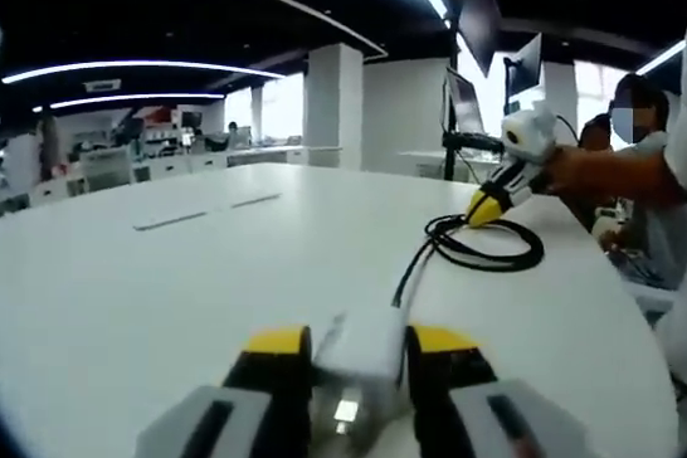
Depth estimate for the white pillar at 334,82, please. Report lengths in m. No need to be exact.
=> About 4.25 metres.
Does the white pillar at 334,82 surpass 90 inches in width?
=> Nope.
